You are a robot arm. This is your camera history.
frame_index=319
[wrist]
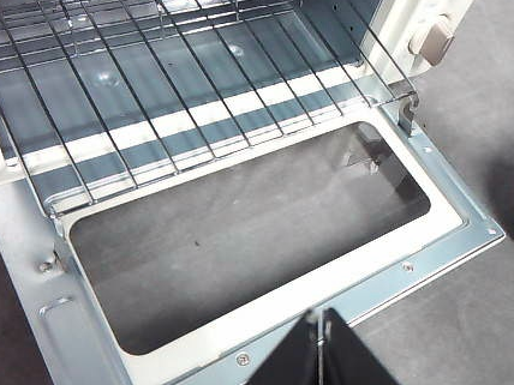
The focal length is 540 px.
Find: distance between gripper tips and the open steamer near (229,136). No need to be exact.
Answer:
26 centimetres
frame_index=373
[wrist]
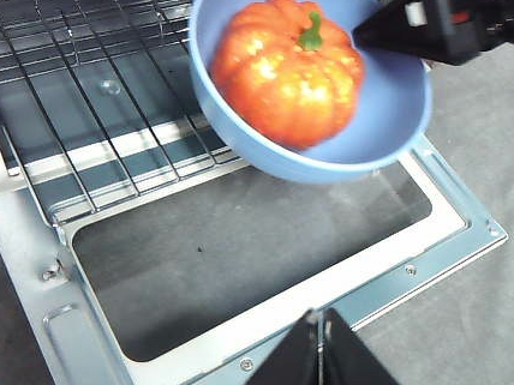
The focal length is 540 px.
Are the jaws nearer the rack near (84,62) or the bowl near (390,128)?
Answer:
The bowl
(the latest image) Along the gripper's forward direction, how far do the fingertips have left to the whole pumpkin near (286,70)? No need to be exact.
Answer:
19 centimetres
